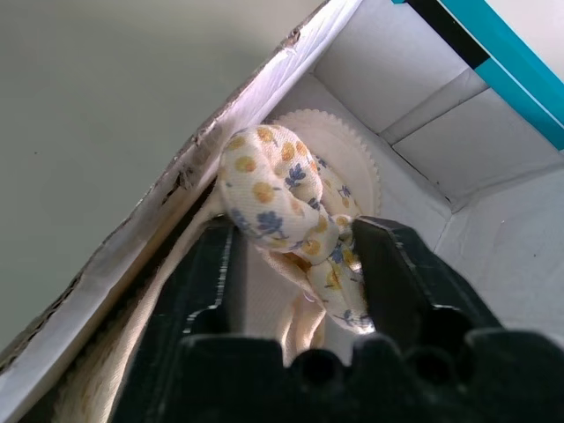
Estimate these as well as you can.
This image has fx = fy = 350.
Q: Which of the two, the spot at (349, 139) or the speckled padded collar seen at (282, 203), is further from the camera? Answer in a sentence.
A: From the camera's viewpoint, the farther of the spot at (349, 139) and the speckled padded collar seen at (282, 203) is the spot at (349, 139).
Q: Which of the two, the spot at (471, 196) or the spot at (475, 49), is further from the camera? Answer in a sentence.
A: From the camera's viewpoint, the farther of the spot at (471, 196) and the spot at (475, 49) is the spot at (471, 196).
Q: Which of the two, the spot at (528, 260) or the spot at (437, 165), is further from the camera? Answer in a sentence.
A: From the camera's viewpoint, the farther of the spot at (528, 260) and the spot at (437, 165) is the spot at (437, 165).
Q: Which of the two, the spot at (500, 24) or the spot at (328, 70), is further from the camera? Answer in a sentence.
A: From the camera's viewpoint, the farther of the spot at (500, 24) and the spot at (328, 70) is the spot at (328, 70).
